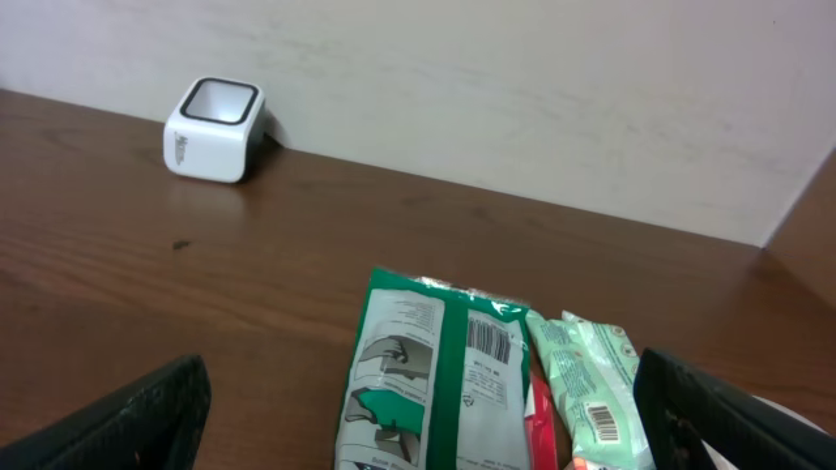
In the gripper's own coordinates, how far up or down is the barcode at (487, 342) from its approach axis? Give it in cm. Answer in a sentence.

Shift 13.9 centimeters down.

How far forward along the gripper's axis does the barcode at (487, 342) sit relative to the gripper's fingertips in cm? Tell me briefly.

18.9 centimeters ahead.

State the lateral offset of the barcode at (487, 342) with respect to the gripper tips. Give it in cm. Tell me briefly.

From here, 5.5 centimeters right.

